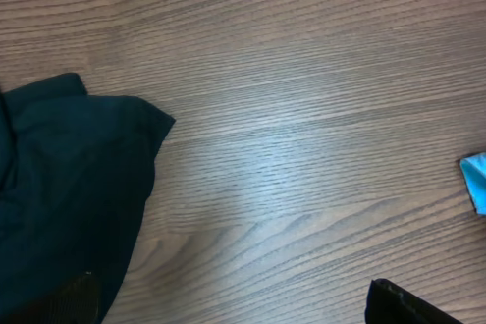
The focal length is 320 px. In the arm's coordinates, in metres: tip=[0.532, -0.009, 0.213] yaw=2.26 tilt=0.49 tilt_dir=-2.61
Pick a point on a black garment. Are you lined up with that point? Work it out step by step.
Black garment: at (37, 153)
Going straight down, the gripper lands at: (212, 218)
Error right in the image: about -0.158 m
Error up in the image: about 0.060 m
Image right, in the arm's axes = (cos(yaw), sin(yaw)) = (cos(2.26), sin(2.26)) = (-0.636, 0.772)
Image up, in the arm's axes = (-sin(yaw), cos(yaw)) = (-0.772, -0.636)
Move = error right * image right + error up * image up = -0.158 * (-0.636, 0.772) + 0.060 * (-0.772, -0.636) = (0.054, -0.160) m
New position = tip + move = (0.532, -0.009) + (0.054, -0.160) = (0.586, -0.169) m
Length of the move = sqrt(0.054^2 + (-0.160)^2) = 0.169 m
Lined up (within 0.02 m)? 0.169 >= 0.02, so no
